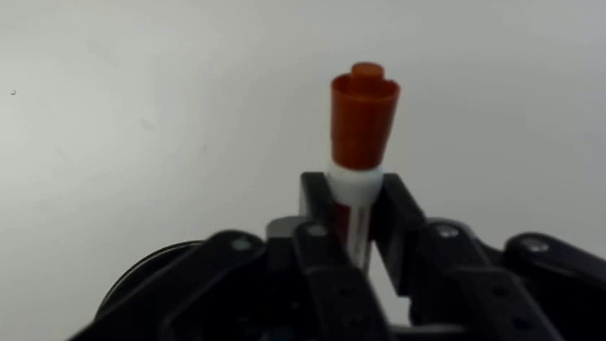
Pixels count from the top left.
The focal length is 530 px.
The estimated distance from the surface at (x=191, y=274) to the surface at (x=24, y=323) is 26 centimetres.
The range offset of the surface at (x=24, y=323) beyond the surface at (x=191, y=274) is 20 centimetres.
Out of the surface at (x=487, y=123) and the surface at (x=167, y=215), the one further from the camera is the surface at (x=487, y=123).
